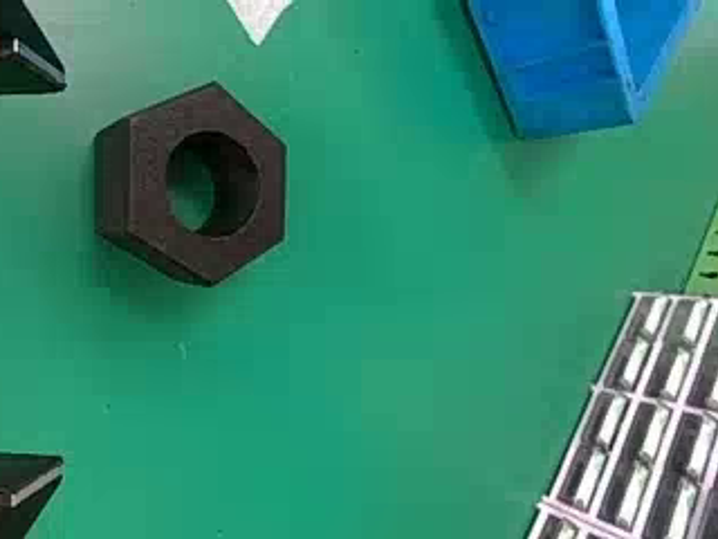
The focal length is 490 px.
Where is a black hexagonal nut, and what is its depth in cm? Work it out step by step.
Pixel: (200, 122)
Opposite edges: (97, 184), (283, 184)
Apparent span = 283 - 97 = 186 px
Physical span ≈ 9.2 cm
Depth = focal length * physical span / apparent span = 490 * 9.2 / 186 = 24.2 cm
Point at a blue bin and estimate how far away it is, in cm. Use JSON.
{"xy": [580, 52], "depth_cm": 38.0}
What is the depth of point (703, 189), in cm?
82.6
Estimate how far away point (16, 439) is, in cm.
23.3
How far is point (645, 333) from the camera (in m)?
0.61
